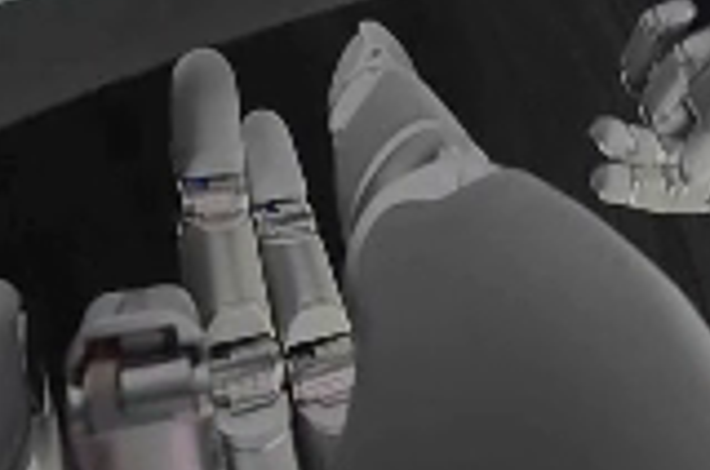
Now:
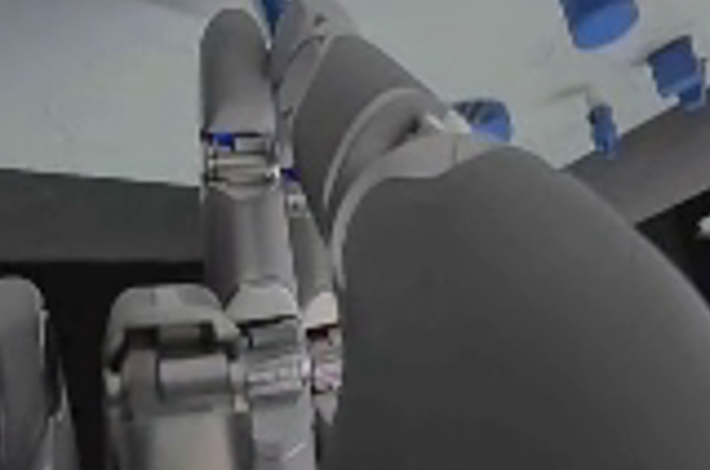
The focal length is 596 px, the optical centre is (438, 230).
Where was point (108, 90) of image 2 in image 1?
out of view
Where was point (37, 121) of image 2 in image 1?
out of view
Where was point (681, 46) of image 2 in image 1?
out of view
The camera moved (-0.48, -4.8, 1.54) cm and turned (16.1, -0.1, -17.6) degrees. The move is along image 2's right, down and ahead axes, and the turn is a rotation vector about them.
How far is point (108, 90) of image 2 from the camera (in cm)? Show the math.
In image 1: out of view, so can't triangulate
Depth ≈ 16.9 cm
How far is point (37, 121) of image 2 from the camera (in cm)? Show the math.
In image 1: out of view, so can't triangulate
Depth ≈ 16.7 cm
